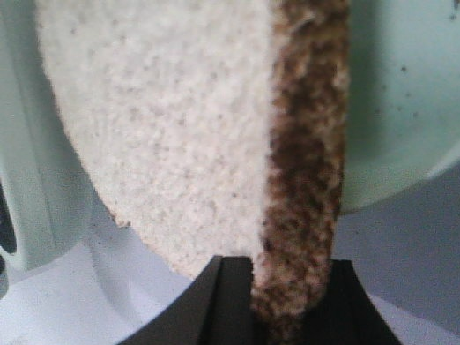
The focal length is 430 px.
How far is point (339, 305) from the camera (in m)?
0.092
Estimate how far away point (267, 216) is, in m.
0.079
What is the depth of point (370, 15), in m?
0.107
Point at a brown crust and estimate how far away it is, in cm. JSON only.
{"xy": [304, 203], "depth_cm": 8.0}
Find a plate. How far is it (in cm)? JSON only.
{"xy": [441, 98], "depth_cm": 10.0}
